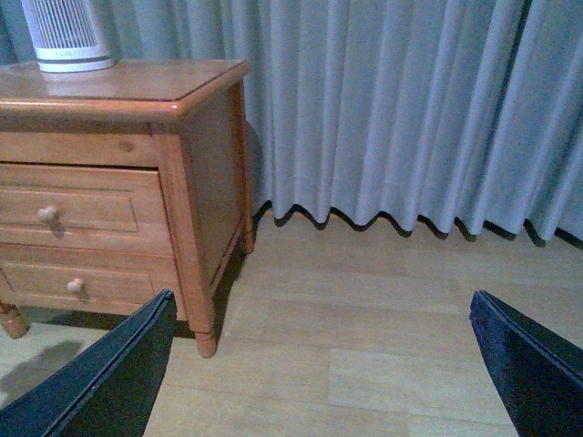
Query: Find the depth of the surface at (374, 297). No need to be exact.
Result: around 87 centimetres
Query: Please report the distance between the lens and the surface at (35, 245). No need to be exact.
Result: around 59 centimetres
Query: Compute the depth of the surface at (402, 122) in camera coordinates. No need to be exact.
Result: around 93 centimetres
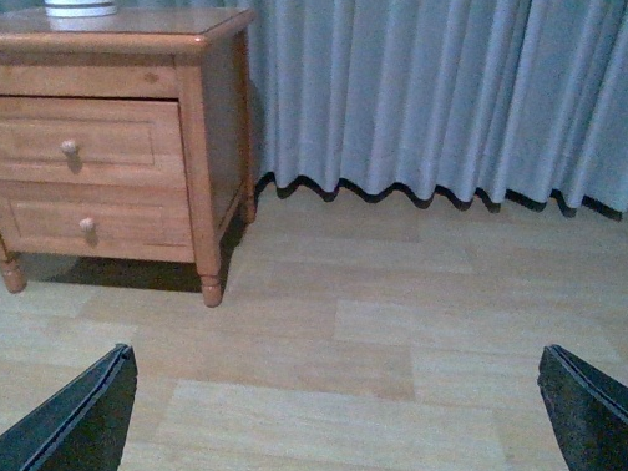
Query: Find the depth of the surface at (319, 430). No need to be exact.
Result: around 72 centimetres
Query: Please report the distance between the lens and the surface at (399, 470). No need to be exact.
Result: around 67 centimetres
Query: Compute the depth of the surface at (323, 394) in camera coordinates. No need to be exact.
Result: around 78 centimetres
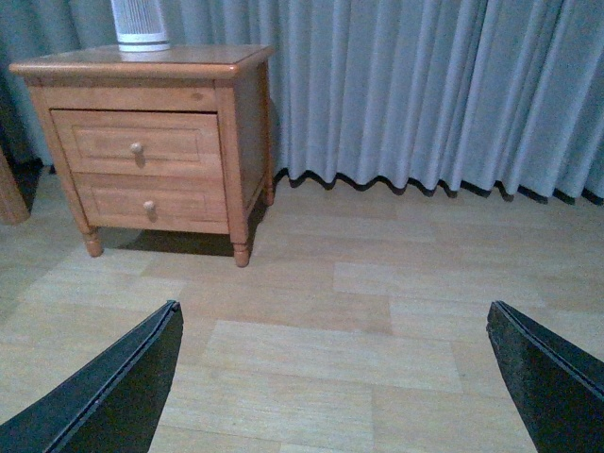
Query: Find the depth of the surface at (322, 69). No need to be exact.
Result: around 106 centimetres
Query: Please report the distance between the lens and the surface at (392, 191). No need to be exact.
Result: around 137 centimetres
Query: Compute the depth of the surface at (523, 81) in camera coordinates. No need to be exact.
Result: around 96 centimetres
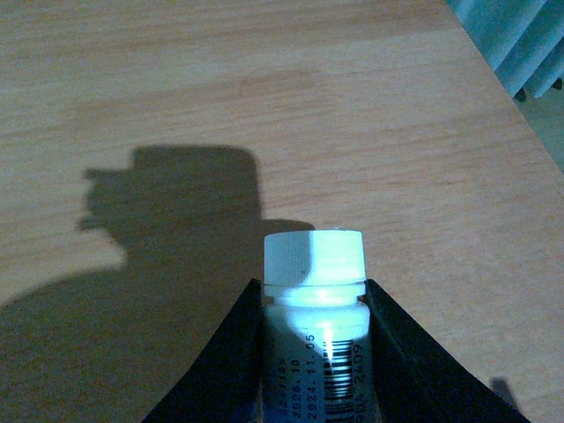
Query: Find the depth of the surface at (198, 286). No need to be exact.
Result: around 12 centimetres
Query: Please report the distance between the lens and the surface at (233, 87). No need to be exact.
Result: around 16 centimetres
Query: Compute the depth of the surface at (209, 395) in camera coordinates. No need to be exact.
Result: around 6 centimetres
